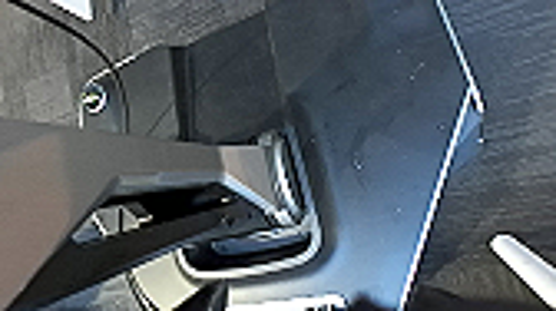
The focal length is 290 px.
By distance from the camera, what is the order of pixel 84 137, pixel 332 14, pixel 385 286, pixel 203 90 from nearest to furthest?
pixel 84 137, pixel 385 286, pixel 332 14, pixel 203 90

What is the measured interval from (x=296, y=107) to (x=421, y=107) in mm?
167

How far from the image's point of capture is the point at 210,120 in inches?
20.01

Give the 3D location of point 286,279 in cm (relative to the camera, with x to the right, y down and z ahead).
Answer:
(2.2, 16.6, 39.5)

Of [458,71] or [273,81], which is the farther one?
[273,81]

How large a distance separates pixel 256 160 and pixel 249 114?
19.2cm

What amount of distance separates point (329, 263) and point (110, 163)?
312 mm

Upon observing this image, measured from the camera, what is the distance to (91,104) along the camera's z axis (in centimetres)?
56.2

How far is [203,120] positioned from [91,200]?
0.39m

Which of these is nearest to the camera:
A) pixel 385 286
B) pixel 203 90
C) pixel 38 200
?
pixel 38 200

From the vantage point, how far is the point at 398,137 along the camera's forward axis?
37.3cm

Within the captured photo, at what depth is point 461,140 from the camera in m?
0.36

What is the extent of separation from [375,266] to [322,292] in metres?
0.08

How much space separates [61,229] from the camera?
0.387ft

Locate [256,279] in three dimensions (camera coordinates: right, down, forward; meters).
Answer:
(-0.019, 0.172, 0.408)

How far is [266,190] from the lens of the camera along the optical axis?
1.017ft

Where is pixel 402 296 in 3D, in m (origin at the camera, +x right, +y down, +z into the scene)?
(0.158, 0.165, 0.344)

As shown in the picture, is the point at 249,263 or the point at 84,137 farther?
the point at 249,263

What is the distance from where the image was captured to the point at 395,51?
1.281 feet

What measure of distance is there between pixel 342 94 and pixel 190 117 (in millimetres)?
272

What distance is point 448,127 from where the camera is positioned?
355 millimetres

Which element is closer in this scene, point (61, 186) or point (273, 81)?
point (61, 186)

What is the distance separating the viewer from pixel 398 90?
0.38 meters
